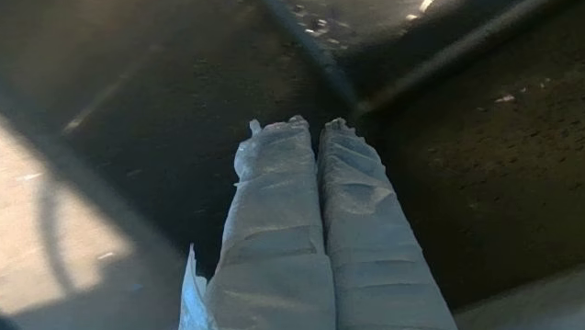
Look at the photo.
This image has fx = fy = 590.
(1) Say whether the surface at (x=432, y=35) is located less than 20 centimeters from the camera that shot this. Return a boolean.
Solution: False
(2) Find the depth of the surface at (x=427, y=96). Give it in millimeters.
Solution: 392 millimeters
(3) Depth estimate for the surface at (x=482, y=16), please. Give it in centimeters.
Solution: 37.3 centimeters
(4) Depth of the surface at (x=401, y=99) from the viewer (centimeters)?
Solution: 40.2 centimeters
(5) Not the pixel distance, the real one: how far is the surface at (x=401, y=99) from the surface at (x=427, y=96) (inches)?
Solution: 0.7 inches
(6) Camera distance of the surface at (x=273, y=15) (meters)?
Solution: 0.393 meters
